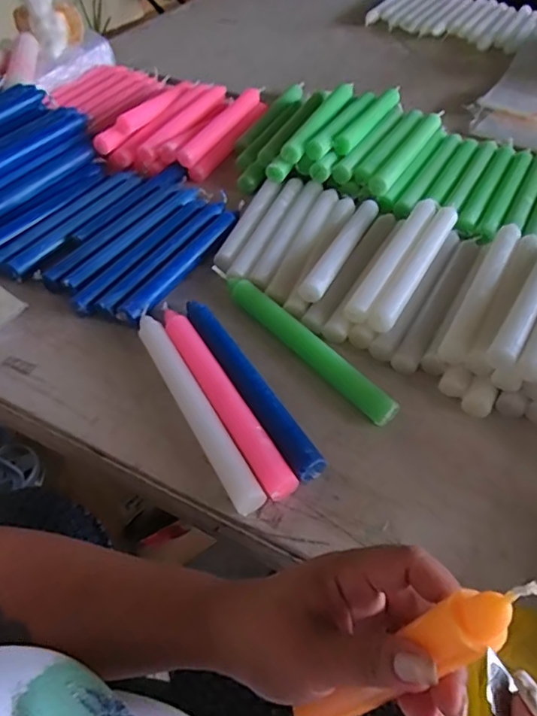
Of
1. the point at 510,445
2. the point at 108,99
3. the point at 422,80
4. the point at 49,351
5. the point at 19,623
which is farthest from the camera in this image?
the point at 422,80

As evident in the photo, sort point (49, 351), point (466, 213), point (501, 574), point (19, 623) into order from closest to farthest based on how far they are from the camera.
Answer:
point (19, 623) → point (501, 574) → point (49, 351) → point (466, 213)

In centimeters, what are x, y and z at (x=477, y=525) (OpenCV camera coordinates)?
(14.7, 11.8, 37.5)

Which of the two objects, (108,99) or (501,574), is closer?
(501,574)

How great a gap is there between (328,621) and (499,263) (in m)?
0.39

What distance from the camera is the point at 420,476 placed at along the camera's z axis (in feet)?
1.32

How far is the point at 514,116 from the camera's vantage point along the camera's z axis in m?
0.76

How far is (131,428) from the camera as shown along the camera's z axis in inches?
17.02

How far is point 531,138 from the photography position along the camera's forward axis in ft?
2.40

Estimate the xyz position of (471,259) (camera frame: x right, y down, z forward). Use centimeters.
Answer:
(20.9, -10.1, 54.7)

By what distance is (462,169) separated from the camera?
65.3 cm

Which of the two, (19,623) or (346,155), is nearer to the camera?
(19,623)

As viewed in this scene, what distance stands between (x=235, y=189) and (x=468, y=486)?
42.1 cm

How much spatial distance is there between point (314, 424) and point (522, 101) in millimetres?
668

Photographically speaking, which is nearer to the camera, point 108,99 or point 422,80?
point 108,99

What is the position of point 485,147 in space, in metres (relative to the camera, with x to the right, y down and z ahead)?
(0.283, -0.275, 0.695)

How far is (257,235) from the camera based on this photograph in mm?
562

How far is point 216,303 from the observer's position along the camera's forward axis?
519mm

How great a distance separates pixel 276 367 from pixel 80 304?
191 mm

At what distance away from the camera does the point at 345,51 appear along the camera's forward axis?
3.191 ft

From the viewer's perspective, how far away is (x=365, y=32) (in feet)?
3.36

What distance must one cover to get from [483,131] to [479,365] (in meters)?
0.46

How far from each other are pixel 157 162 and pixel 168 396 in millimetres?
354
